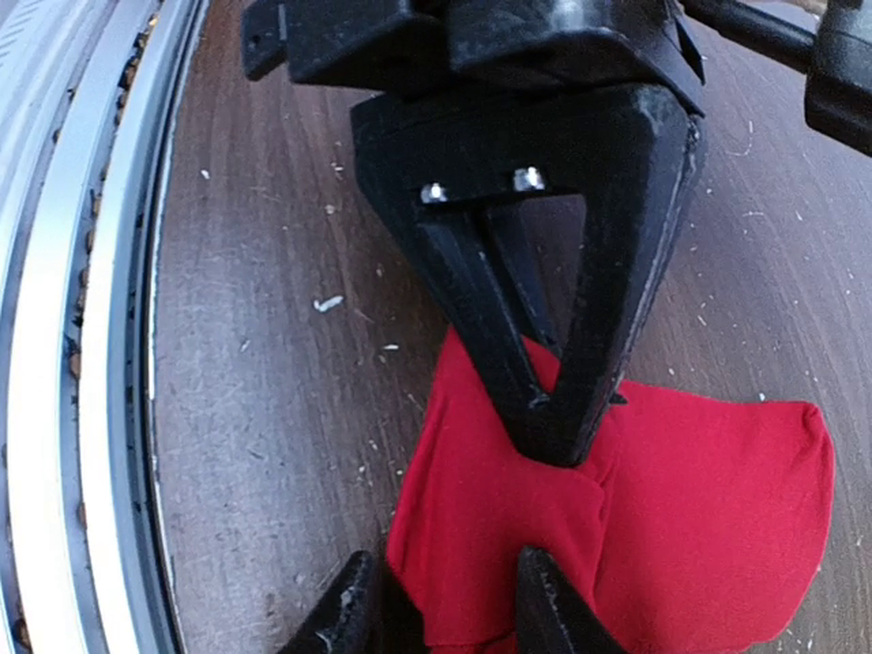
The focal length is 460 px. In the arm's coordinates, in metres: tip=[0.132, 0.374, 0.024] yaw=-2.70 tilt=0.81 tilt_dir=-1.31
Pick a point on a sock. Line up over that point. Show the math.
Sock: pixel (681, 504)
Going straight down, the gripper lands at: (449, 572)
Gap right in the image ~ 0.071 m
Gap up in the image ~ 0.010 m
Image right, in the arm's axes = (cos(yaw), sin(yaw)) = (cos(-2.70), sin(-2.70)) = (-0.904, -0.427)
Image up, in the arm's axes = (-sin(yaw), cos(yaw)) = (0.427, -0.904)
Move = gap right * image right + gap up * image up = 0.071 * (-0.904, -0.427) + 0.010 * (0.427, -0.904) = (-0.060, -0.039) m
Goal = tip + move = (0.132, 0.374) + (-0.060, -0.039) = (0.072, 0.335) m
Length of the move = sqrt((-0.060)**2 + (-0.039)**2) = 0.072 m
Lined up already (within 0.02 m)? 0.072 >= 0.02, so no
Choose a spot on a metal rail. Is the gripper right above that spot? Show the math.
Metal rail: pixel (82, 339)
Going straight down, the gripper lands at: (449, 572)
Gap right in the image ~ -0.106 m
Gap up in the image ~ 0.054 m
Image right, in the arm's axes = (cos(yaw), sin(yaw)) = (cos(-2.70), sin(-2.70)) = (-0.904, -0.427)
Image up, in the arm's axes = (-sin(yaw), cos(yaw)) = (0.427, -0.904)
Move = gap right * image right + gap up * image up = -0.106 * (-0.904, -0.427) + 0.054 * (0.427, -0.904) = (0.119, -0.004) m
Goal = tip + move = (0.132, 0.374) + (0.119, -0.004) = (0.251, 0.370) m
Length of the move = sqrt(0.119**2 + (-0.004)**2) = 0.119 m
Lined up (within 0.02 m)? 0.119 >= 0.02, so no
